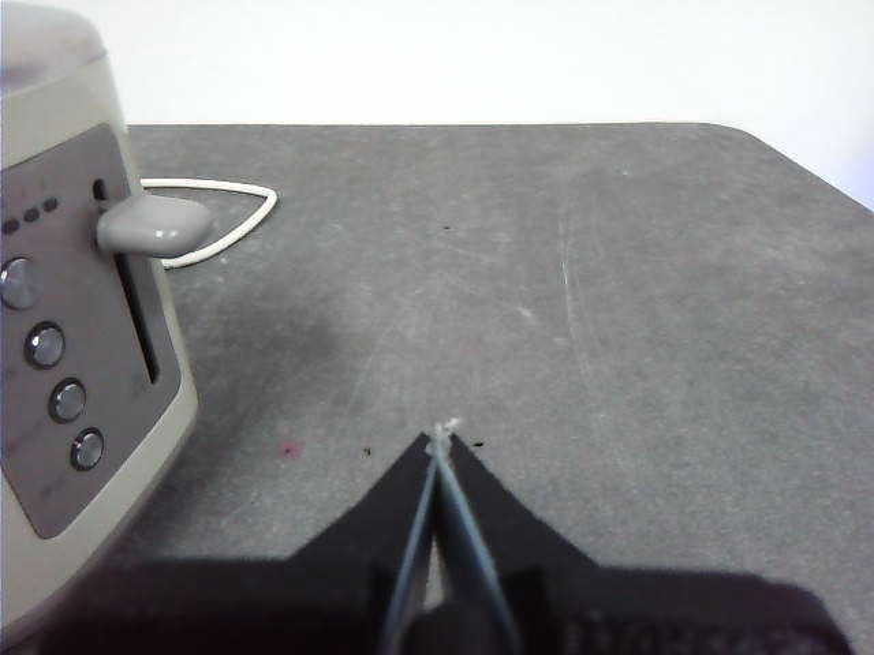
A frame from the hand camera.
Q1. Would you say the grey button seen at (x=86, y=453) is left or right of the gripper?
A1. left

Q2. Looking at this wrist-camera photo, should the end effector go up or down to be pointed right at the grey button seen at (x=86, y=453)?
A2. down

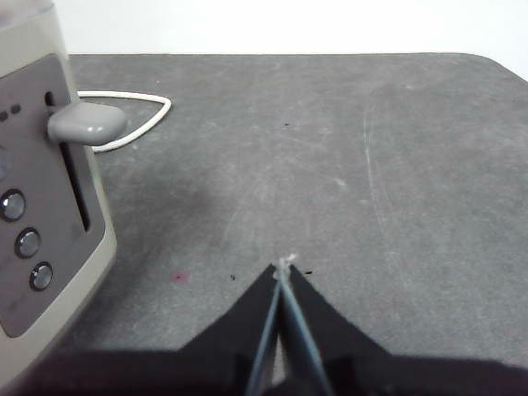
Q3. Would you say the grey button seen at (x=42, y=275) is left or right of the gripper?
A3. left

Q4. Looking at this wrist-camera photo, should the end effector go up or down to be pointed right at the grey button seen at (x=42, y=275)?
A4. down

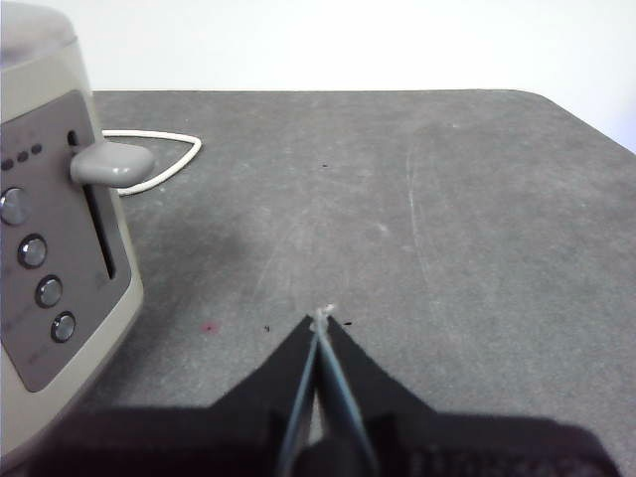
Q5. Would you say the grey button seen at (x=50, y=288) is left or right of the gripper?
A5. left

